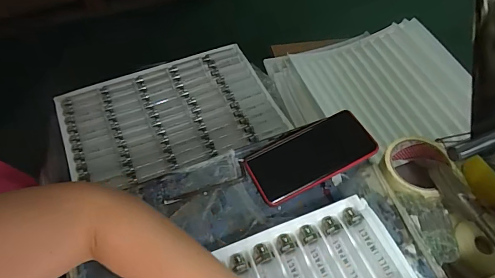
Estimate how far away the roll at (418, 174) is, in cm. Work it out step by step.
Edges: (380, 169), (459, 170)
Actual span across the view ≈ 10.8 cm
Span in pixels = sqrt((459 - 380)^2 + (170 - 169)^2) = 79 px
Focal length ≈ 360 px
Distance from the camera = focal length * actual span / span in pixels = 360 * 10.8 / 79 = 49.2 cm
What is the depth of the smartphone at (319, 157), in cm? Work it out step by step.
Edges: (254, 184), (364, 128)
Actual span across the view ≈ 16.2 cm
Span in pixels = sqrt((364 - 254)^2 + (184 - 128)^2) = 123 px
Distance from the camera = focal length * actual span / span in pixels = 360 * 16.2 / 123 = 47.4 cm
